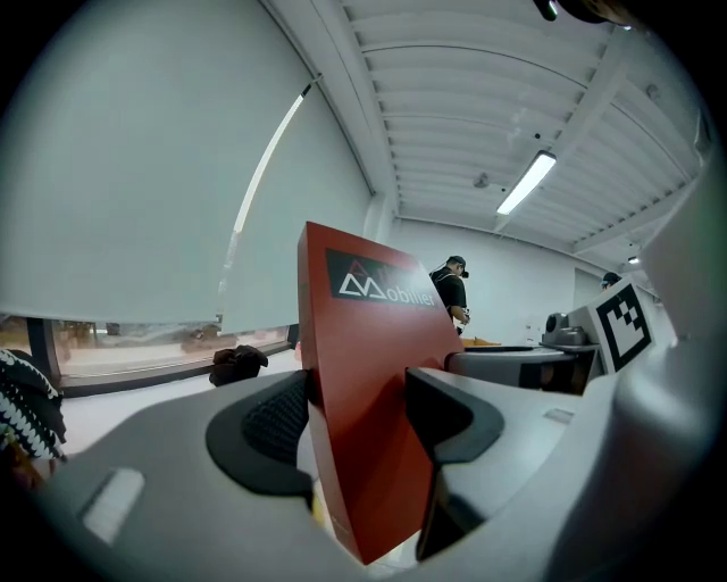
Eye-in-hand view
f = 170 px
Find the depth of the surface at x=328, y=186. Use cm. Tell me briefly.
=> Along the camera's viewing axis, the surface at x=328, y=186 is 140.2 cm out.
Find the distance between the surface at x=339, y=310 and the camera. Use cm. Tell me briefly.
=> From the lens, the surface at x=339, y=310 is about 10.3 cm away.
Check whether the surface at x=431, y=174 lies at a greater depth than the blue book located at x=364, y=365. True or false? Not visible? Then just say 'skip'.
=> skip
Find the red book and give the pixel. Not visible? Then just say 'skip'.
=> x=370, y=422
